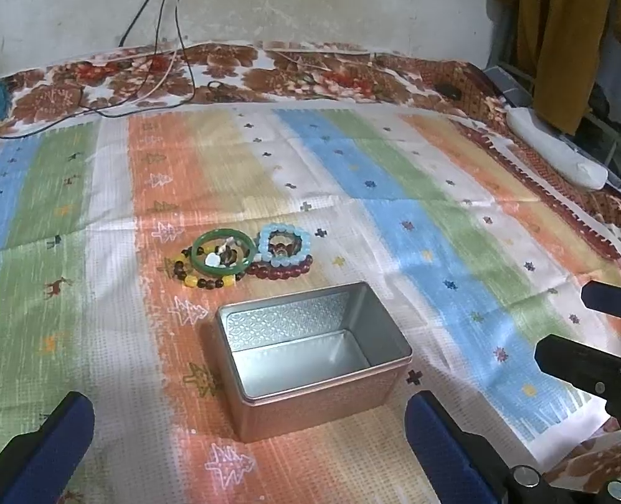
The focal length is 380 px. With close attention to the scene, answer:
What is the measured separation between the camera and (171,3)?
0.875m

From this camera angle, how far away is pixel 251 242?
1.466 feet

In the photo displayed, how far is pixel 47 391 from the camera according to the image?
0.257 metres

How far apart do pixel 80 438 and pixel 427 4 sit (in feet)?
4.848

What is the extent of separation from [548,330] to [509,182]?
1.489 ft

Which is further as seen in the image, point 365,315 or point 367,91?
point 367,91

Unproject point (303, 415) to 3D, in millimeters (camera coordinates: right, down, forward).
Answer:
(-3, 123, 272)

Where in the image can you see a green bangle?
(224, 251)

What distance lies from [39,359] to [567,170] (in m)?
1.229

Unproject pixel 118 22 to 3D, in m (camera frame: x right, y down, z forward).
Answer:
(-0.509, -0.678, 0.847)

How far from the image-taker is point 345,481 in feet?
0.834

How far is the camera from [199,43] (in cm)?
97.5

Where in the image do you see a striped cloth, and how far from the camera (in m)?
(43, 228), 0.415 m

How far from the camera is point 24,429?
22.3 centimetres

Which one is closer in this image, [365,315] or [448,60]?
[365,315]

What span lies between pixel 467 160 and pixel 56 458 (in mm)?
910

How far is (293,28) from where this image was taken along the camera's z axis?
1.056 metres

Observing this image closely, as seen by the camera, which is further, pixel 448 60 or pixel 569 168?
pixel 448 60

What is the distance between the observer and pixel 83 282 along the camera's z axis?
14.20 inches

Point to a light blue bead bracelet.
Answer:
(286, 244)
